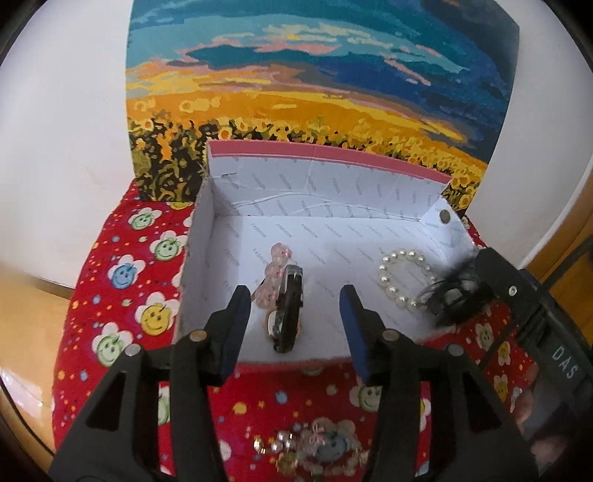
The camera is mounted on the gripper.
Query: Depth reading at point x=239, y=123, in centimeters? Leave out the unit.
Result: 20.0
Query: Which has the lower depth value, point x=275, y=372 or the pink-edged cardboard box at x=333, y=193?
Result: point x=275, y=372
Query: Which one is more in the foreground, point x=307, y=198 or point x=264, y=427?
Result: point x=264, y=427
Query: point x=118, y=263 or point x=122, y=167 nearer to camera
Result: point x=118, y=263
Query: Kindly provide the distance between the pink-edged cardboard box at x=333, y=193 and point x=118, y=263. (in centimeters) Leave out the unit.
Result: 23.6
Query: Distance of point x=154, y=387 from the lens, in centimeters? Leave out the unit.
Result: 5.9
